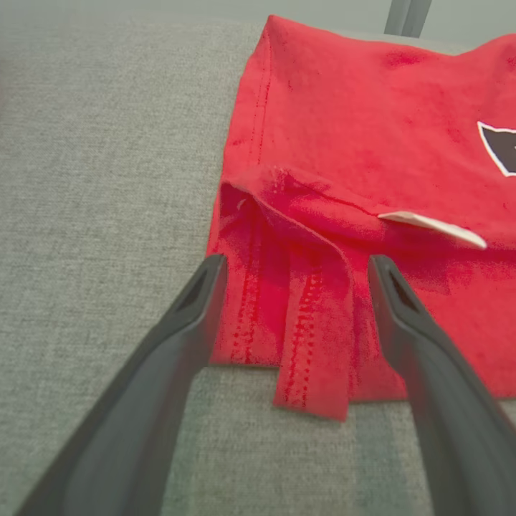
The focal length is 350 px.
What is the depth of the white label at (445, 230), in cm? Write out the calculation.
Actual size ≈ 3.8 cm
Opposite edges: (388, 213), (485, 242)
Apparent size = √((485 − 388)² + (242 − 213)²) = 101 px
Depth = focal length × actual size ÷ apparent size = 350 × 3.8 ÷ 101 = 13.2 cm
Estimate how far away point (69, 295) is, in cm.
12.1
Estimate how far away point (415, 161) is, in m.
0.167
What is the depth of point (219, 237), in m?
0.134
